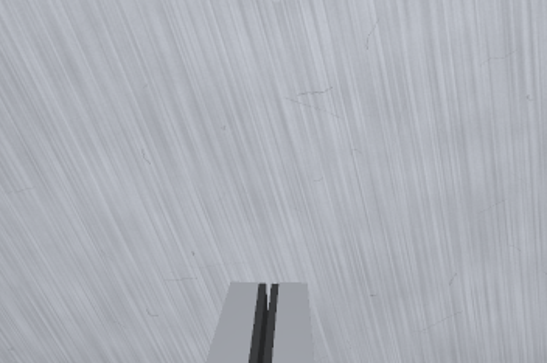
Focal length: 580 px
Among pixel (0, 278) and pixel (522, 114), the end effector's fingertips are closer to pixel (522, 114).
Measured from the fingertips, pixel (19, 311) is 19.3 centimetres away.
